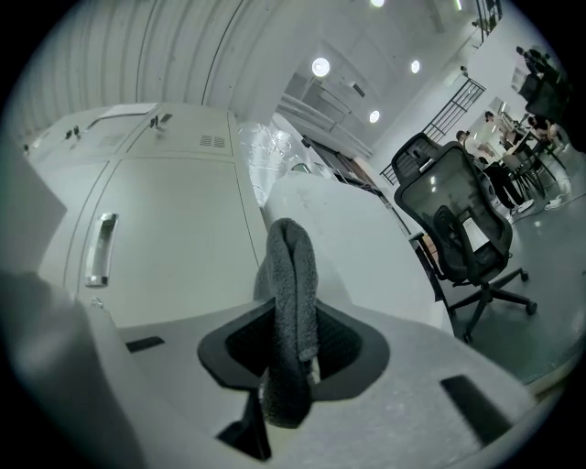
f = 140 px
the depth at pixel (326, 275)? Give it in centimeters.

The depth of pixel (326, 275) is 18.8 cm.

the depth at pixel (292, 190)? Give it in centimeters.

The depth of pixel (292, 190) is 25.1 cm.

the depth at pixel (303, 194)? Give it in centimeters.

The depth of pixel (303, 194) is 24.4 cm.

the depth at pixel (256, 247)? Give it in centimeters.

The depth of pixel (256, 247) is 21.4 cm.

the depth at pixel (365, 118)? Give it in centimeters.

The depth of pixel (365, 118) is 383.7 cm.

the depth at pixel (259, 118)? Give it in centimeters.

The depth of pixel (259, 118) is 117.9 cm.

